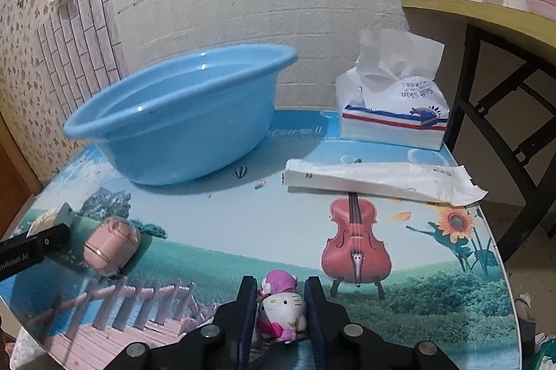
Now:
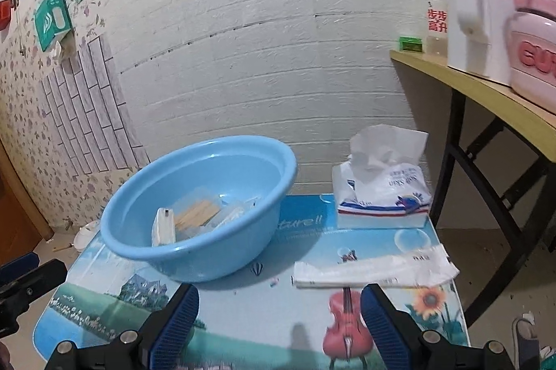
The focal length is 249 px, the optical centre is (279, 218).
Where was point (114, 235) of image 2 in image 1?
[76, 123]
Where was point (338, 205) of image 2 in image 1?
[343, 109]
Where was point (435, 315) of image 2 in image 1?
[465, 240]
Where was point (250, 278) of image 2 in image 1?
[230, 181]
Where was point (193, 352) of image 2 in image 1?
[145, 267]
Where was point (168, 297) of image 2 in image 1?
[129, 205]
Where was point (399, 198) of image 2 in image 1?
[413, 110]
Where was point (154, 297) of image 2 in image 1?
[114, 208]
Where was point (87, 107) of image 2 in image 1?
[81, 50]
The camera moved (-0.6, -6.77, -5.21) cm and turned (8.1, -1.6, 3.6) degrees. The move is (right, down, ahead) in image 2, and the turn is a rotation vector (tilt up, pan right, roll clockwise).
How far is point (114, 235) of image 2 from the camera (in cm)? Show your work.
Match in image 1: (76, 123)
Lens distortion: too large to triangulate
Depth ≈ 23.1 cm
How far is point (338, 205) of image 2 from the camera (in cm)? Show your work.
Match in image 1: (343, 109)
Lens distortion: too large to triangulate
Depth ≈ 29.7 cm
